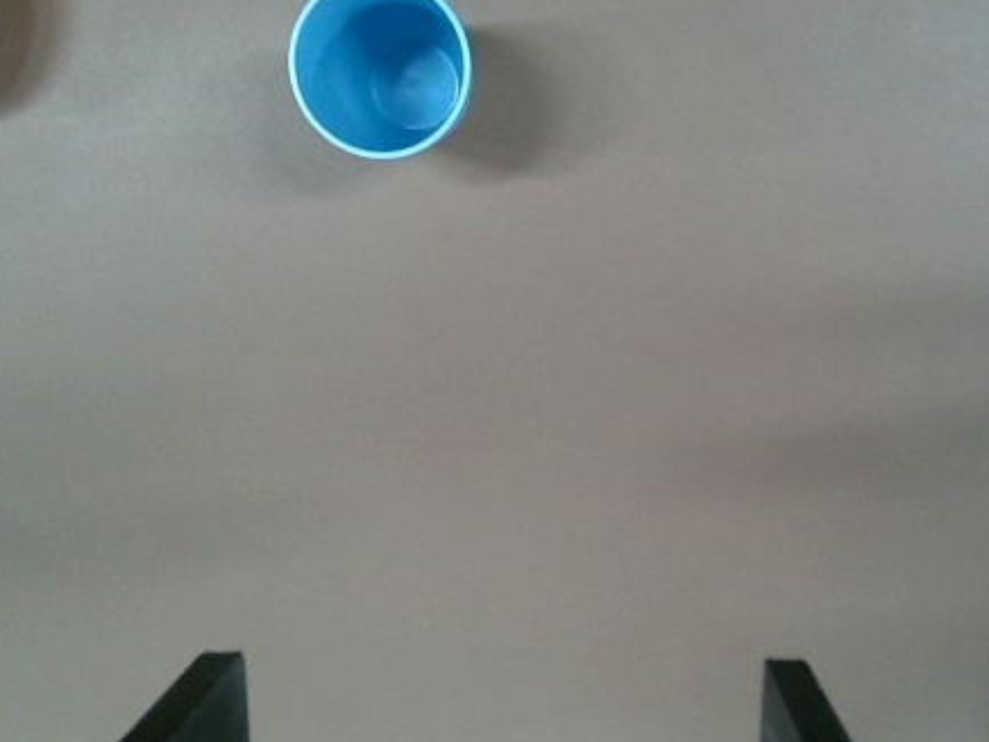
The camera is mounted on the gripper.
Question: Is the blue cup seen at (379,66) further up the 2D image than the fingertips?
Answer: Yes.

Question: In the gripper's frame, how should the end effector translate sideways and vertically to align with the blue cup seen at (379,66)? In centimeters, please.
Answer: Left: 8.8 centimeters, up: 18.0 centimeters.

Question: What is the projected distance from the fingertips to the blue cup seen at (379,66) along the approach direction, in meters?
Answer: 0.328 meters.

